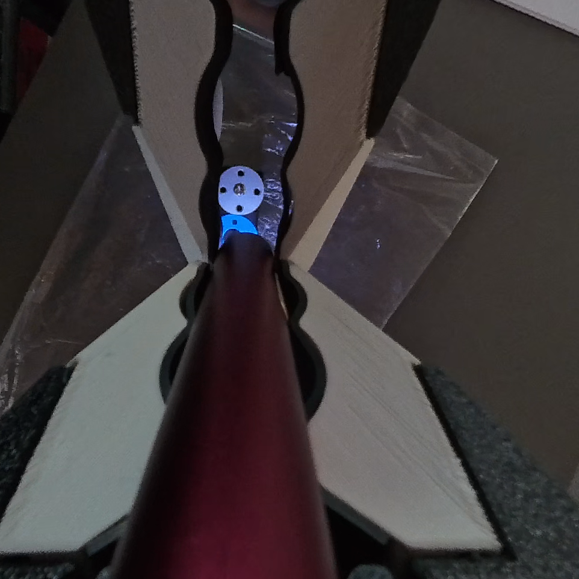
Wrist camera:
Does the gap between the lens and pixel (120, 131) exceed 12 cm? True or false? true
Estimate how far from the lens pixel (474, 364) is. 27.7 cm
Depth reading at pixel (477, 197)? 26.4 cm
